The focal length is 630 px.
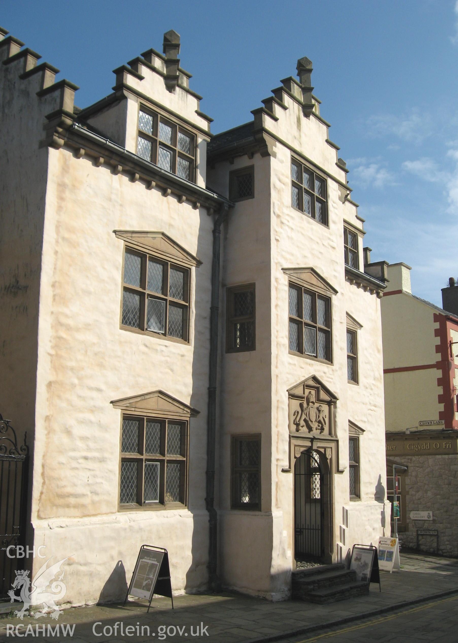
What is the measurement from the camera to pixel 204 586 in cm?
1288

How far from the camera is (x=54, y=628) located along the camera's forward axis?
9062mm

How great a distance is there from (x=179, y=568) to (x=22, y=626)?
157 inches

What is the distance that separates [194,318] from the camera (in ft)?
45.2

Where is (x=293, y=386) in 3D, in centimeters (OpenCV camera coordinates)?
(144, 147, 1418)

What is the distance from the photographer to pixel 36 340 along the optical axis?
10.4m

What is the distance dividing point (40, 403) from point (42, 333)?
1.17 m

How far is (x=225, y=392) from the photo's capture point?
46.6ft

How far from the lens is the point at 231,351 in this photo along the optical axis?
14.3 metres

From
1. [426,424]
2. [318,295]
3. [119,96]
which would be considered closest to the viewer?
[119,96]

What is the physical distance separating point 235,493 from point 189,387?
2.53m

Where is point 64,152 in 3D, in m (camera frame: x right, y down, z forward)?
(-2.98, -3.07, 11.45)

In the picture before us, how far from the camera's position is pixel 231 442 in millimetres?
13844

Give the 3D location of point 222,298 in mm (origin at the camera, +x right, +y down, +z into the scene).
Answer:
(-160, -544, 14680)

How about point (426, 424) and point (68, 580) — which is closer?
point (68, 580)

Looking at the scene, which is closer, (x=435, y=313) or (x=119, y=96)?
(x=119, y=96)

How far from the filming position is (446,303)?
32062 mm

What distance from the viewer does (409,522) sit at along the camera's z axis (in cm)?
2269

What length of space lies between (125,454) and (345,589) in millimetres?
5731

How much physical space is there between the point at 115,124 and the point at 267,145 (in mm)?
3574

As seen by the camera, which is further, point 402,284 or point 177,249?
point 402,284

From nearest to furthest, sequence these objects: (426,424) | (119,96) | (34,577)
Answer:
(34,577) < (119,96) < (426,424)

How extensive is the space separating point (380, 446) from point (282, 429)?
7507mm
